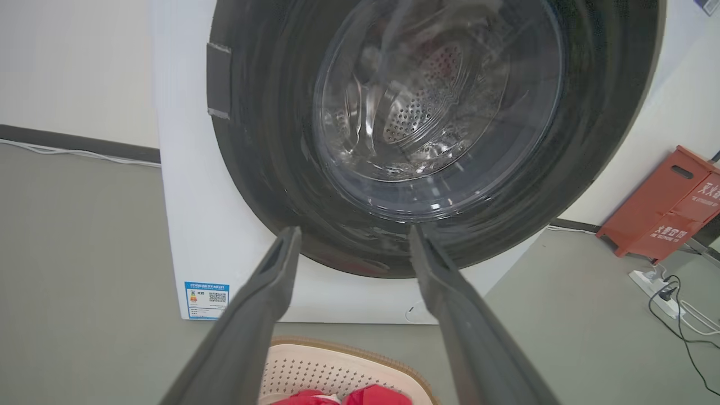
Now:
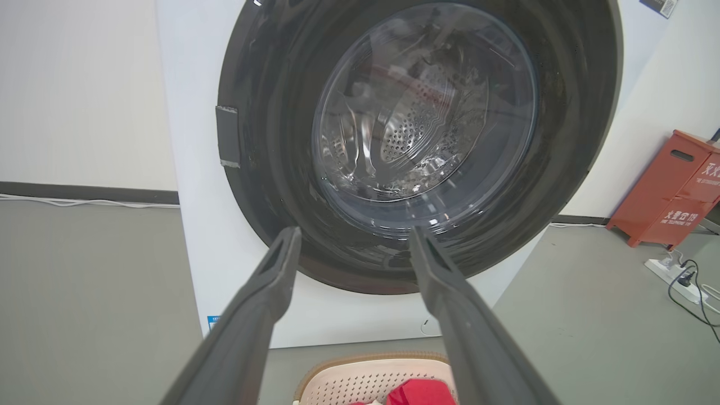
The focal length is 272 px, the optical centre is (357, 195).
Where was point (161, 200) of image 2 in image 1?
[145, 158]
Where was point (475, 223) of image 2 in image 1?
[481, 210]
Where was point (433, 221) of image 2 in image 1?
[435, 206]
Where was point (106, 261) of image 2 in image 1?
[83, 216]
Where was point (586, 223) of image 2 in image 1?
[578, 228]
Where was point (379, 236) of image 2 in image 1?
[376, 216]
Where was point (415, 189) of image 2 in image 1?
[419, 170]
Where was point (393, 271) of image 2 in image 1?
[386, 255]
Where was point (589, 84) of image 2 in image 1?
[621, 76]
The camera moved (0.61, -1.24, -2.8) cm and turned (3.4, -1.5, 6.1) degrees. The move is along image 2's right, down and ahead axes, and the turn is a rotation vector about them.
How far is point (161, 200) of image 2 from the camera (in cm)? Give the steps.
Match in image 1: (145, 158)
Lens distortion: small
Without the rotation = (145, 158) rotated by (-3.4, 1.5, -6.1) degrees = (155, 197)
Disparity in x = 155 - 161 = -6 px, too small to triangulate
Depth by eye ≈ 94.9 cm
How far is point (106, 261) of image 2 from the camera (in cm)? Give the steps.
Match in image 1: (83, 216)
Lens distortion: too large to triangulate
Depth by eye ≈ 67.5 cm
